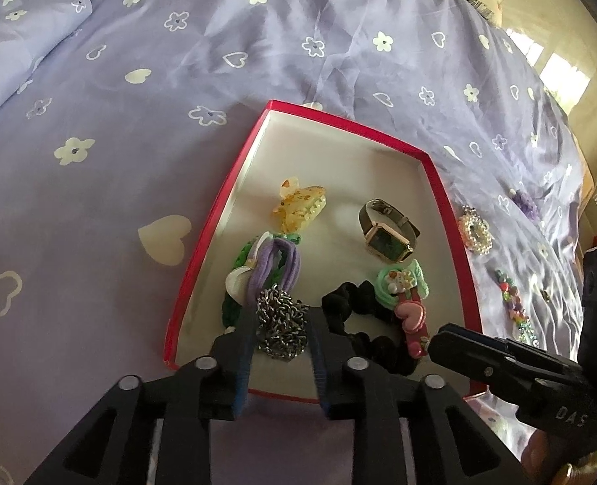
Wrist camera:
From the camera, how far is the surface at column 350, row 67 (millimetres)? around 372 millimetres
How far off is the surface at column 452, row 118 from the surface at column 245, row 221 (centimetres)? around 50.6 centimetres
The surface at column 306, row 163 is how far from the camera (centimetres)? around 25.1 centimetres
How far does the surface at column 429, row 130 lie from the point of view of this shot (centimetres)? around 37.3 centimetres
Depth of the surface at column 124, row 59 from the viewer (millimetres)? around 245 millimetres
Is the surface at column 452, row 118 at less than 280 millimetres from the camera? no
